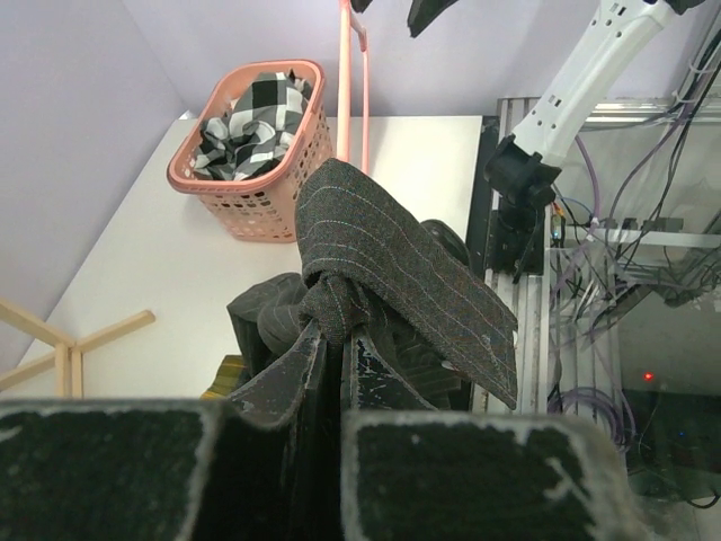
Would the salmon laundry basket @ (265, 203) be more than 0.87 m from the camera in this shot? no
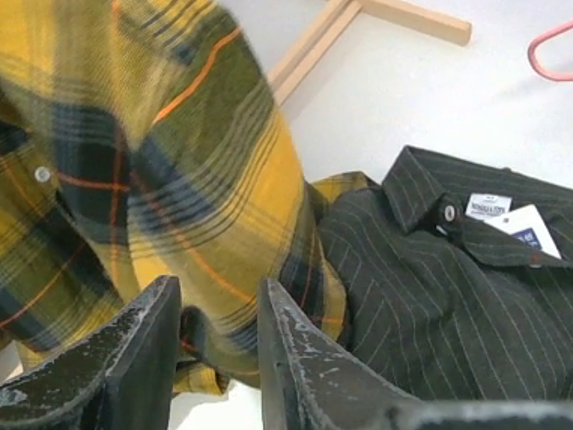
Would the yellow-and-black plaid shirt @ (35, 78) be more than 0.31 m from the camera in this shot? no
